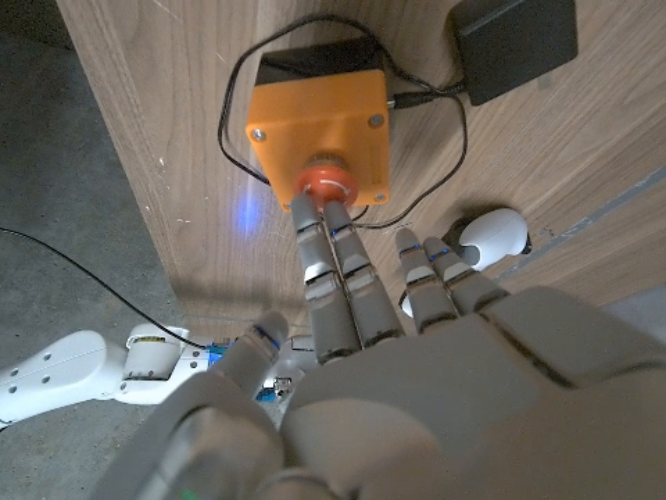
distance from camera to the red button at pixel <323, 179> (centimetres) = 15.1
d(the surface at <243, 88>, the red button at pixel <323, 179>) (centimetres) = 11.8
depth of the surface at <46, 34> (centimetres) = 99.4
